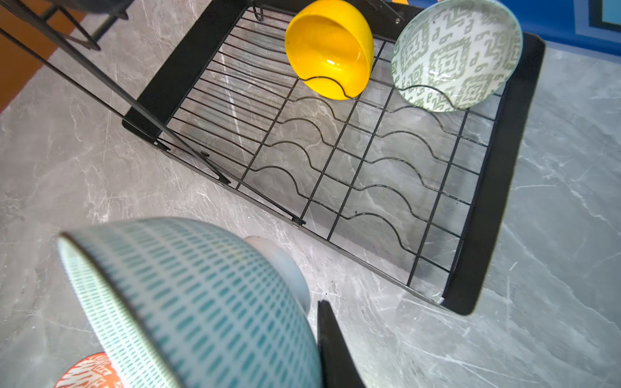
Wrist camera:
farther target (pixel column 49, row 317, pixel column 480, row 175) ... Pixel column 49, row 317
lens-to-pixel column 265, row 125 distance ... 321mm
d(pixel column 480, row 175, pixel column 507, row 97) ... 100mm
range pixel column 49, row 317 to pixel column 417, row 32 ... 572mm
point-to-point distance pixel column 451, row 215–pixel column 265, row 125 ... 265mm
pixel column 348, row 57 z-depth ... 282mm
